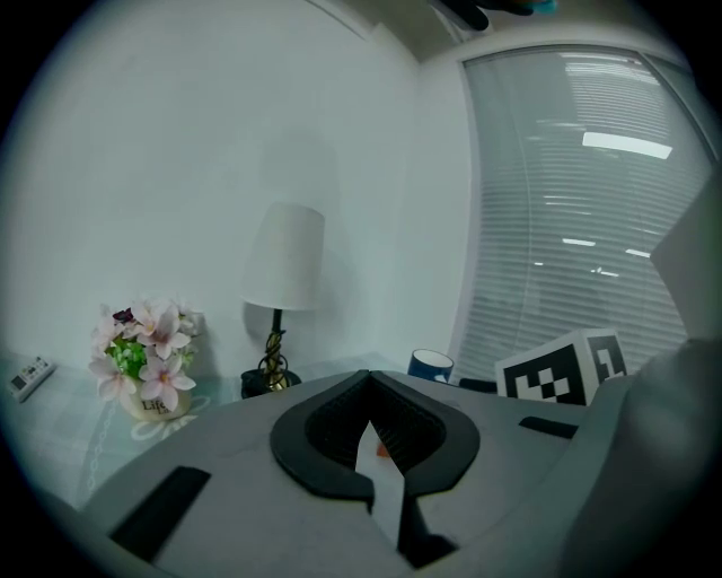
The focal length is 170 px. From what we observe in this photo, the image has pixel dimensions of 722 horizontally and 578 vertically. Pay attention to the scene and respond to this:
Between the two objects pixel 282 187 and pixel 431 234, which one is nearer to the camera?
pixel 282 187

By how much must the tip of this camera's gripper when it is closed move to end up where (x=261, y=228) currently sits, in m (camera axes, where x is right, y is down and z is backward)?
(-0.179, -0.154, -0.140)

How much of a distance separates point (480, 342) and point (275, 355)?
20.74 inches

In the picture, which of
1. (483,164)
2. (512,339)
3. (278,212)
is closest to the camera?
(278,212)

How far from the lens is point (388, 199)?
0.58 m

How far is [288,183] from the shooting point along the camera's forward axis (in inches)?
13.24

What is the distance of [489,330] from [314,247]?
498 mm

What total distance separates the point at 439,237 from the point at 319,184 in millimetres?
395

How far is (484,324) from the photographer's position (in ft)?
1.40

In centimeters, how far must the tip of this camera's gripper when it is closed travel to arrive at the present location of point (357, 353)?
50.8

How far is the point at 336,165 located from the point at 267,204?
22.8 centimetres

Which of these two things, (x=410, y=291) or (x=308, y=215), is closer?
(x=308, y=215)

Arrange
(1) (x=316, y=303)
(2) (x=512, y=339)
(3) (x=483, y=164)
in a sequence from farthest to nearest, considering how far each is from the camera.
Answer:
(3) (x=483, y=164) > (2) (x=512, y=339) > (1) (x=316, y=303)

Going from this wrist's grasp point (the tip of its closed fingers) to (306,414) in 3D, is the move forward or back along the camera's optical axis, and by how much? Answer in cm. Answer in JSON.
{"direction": "back", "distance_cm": 5.3}

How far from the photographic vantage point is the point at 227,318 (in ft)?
0.98

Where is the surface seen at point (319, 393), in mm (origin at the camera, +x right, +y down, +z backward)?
(-22, 52, -75)

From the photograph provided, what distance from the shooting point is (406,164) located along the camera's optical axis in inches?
24.16

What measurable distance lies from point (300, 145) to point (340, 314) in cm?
47.3

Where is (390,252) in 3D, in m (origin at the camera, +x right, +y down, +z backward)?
(0.101, -0.139, -0.632)

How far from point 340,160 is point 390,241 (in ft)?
1.06

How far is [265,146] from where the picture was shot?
278 mm

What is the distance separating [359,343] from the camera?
583mm

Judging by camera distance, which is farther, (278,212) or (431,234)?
(431,234)

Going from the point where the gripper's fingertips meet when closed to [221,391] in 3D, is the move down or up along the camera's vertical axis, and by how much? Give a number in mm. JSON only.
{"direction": "down", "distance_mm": 153}

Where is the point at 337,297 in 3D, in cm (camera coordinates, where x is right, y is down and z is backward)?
(-7.7, 2.5, -49.6)

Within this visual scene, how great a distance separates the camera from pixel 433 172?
537 mm

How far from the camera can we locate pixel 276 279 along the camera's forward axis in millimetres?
240
